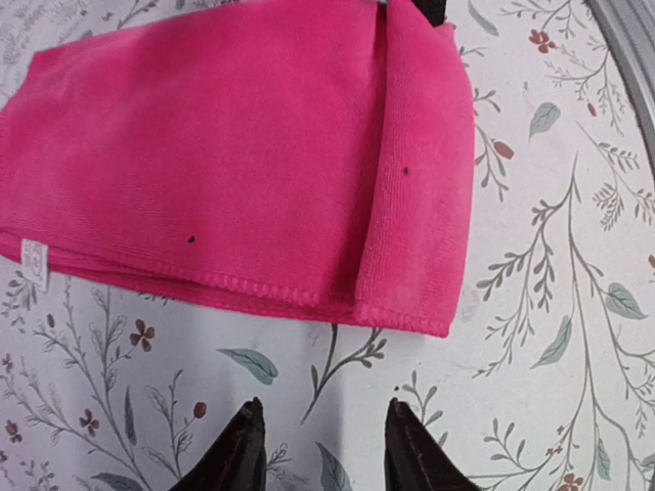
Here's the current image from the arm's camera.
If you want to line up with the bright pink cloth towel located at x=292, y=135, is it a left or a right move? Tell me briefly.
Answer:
Left.
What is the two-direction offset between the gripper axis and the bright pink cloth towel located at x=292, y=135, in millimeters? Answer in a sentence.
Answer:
Move 13 mm to the left and 67 mm up.
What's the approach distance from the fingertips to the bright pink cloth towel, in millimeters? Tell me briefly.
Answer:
Roughly 75 mm.
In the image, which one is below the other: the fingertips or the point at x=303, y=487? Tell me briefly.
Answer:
The point at x=303, y=487 appears below the fingertips in the image.
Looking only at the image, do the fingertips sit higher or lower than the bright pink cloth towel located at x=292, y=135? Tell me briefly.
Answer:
The fingertips are lower in the image.
